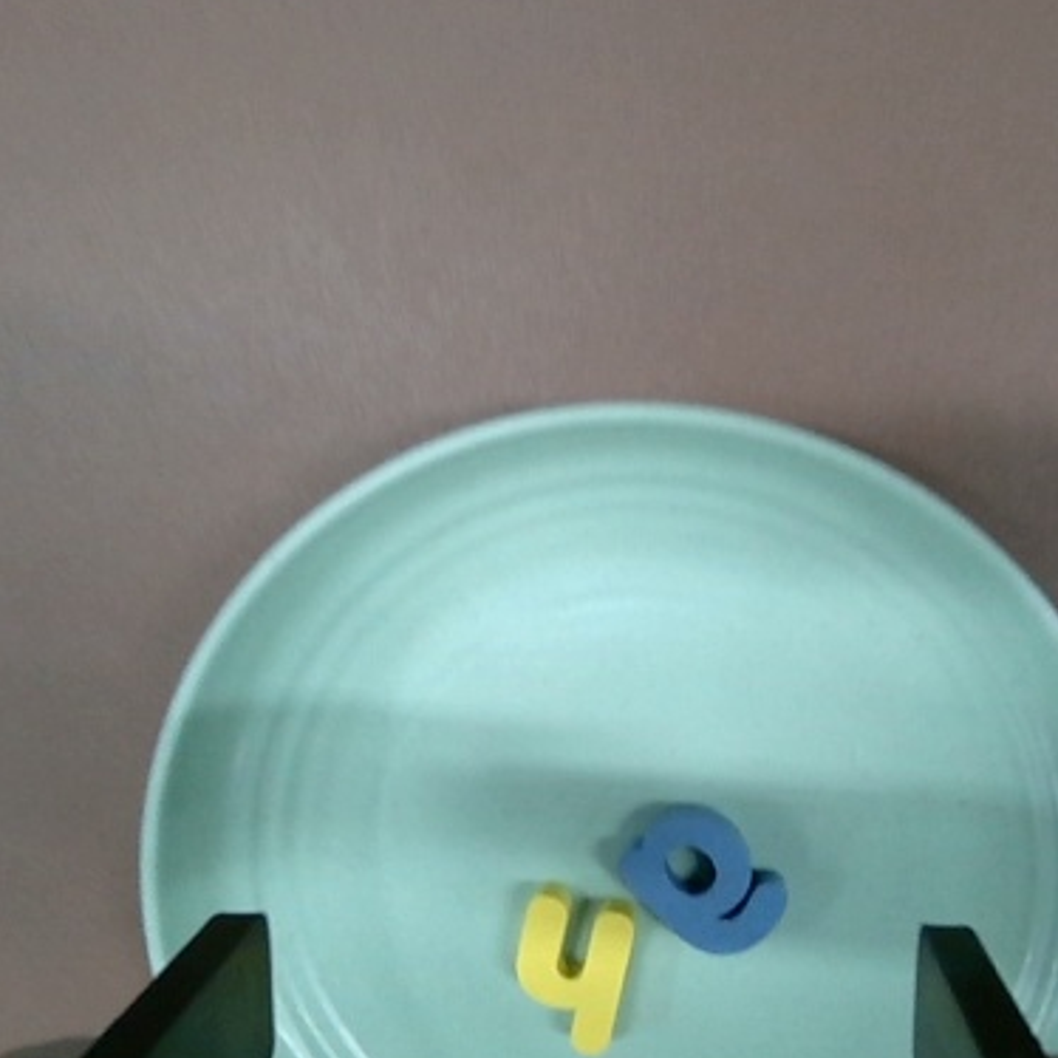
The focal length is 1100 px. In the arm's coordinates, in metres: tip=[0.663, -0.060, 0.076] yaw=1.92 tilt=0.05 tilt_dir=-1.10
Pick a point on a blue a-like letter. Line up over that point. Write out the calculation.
Blue a-like letter: at (708, 881)
Where the gripper would land: (633, 821)
Gap right in the image ≈ 0.016 m
Gap up in the image ≈ -0.013 m
Image right, in the arm's axes = (cos(yaw), sin(yaw)) = (cos(1.92), sin(1.92)) = (-0.342, 0.940)
Image up, in the arm's axes = (-sin(yaw), cos(yaw)) = (-0.940, -0.342)
Move = gap right × image right + gap up × image up = 0.016 × (-0.342, 0.940) + (-0.013) × (-0.940, -0.342) = (0.007, 0.019) m
Target = tip + move = (0.663, -0.060) + (0.007, 0.019) = (0.670, -0.041) m
Length of the move = √(0.007² + 0.019²) = 0.02025 m
Lined up already (within 0.02 m)? 0.02025 ≥ 0.02, so no
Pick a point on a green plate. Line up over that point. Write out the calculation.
Green plate: at (598, 538)
Where the gripper would land: (633, 821)
Gap right in the image ≈ -0.004 m
Gap up in the image ≈ 0.061 m
Image right, in the arm's axes = (cos(yaw), sin(yaw)) = (cos(1.92), sin(1.92)) = (-0.342, 0.940)
Image up, in the arm's axes = (-sin(yaw), cos(yaw)) = (-0.940, -0.342)
Move = gap right × image right + gap up × image up = -0.004 × (-0.342, 0.940) + 0.061 × (-0.940, -0.342) = (-0.056, -0.025) m
Target = tip + move = (0.663, -0.060) + (-0.056, -0.025) = (0.607, -0.085) m
Length of the move = √((-0.056)² + (-0.025)²) = 0.061 m
Lined up already (within 0.02 m)? 0.061 ≥ 0.02, so no
